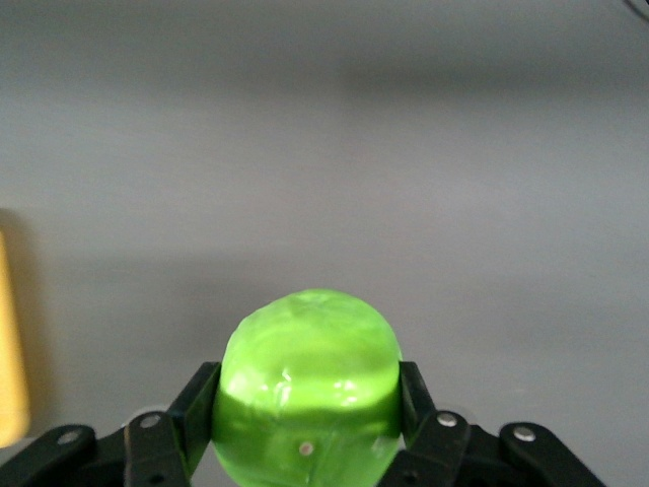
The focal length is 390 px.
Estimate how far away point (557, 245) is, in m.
0.403
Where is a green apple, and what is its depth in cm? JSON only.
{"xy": [307, 405], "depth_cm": 12.0}
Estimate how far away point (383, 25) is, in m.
0.370
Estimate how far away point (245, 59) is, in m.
0.375
